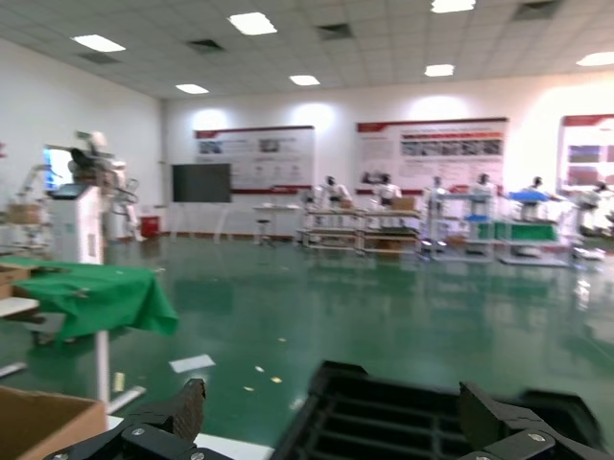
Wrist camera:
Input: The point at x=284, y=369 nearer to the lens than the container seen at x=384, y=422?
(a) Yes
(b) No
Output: b
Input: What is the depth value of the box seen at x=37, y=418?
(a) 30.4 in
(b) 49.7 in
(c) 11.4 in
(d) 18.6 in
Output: d
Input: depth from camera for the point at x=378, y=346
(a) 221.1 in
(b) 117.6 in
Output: b
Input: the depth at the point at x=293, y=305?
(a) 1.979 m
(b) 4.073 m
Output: b
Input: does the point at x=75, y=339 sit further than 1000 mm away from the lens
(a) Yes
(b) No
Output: a
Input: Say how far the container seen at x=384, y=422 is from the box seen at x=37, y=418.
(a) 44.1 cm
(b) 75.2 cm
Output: a
